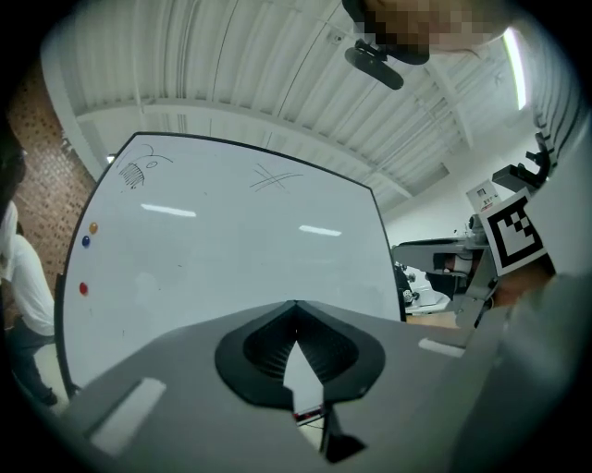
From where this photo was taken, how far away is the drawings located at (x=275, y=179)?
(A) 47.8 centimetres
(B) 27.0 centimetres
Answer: (A)
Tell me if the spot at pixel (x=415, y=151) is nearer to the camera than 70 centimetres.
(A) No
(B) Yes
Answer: (A)
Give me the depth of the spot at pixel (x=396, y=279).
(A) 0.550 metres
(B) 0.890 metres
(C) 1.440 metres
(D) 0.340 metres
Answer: (A)
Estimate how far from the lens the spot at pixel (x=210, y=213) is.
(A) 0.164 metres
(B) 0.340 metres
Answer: (B)
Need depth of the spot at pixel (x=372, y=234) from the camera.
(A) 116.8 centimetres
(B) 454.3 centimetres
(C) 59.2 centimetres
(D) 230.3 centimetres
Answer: (C)
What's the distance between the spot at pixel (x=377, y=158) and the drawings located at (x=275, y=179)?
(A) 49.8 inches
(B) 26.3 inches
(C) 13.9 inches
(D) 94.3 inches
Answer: (D)
